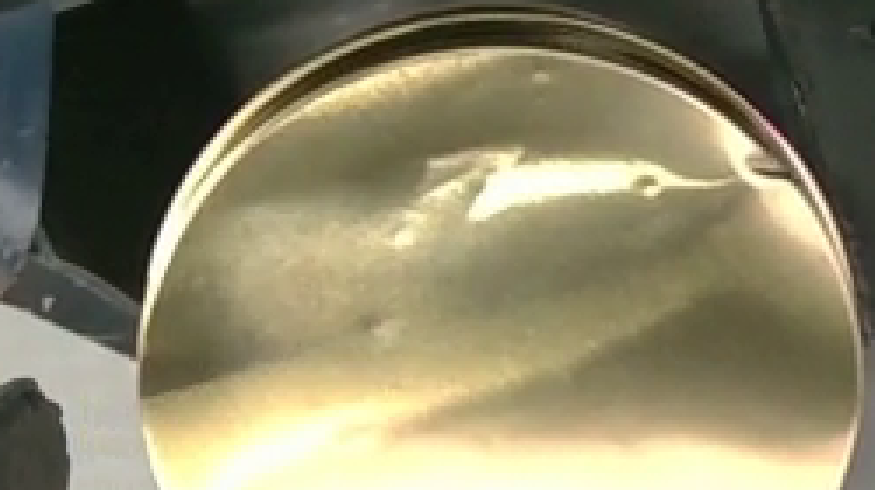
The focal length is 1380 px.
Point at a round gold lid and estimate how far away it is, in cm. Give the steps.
Position in the image: (502, 351)
Edge pixels: (141, 357), (859, 357)
Size in pixels = 859 - 141 = 718 px
True size ≈ 8.2 cm
Distance from the camera = focal length * true size / size in pixels = 1380 * 8.2 / 718 = 15.8 cm
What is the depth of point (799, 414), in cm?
15.5
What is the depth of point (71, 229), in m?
0.180
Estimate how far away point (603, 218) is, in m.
0.152
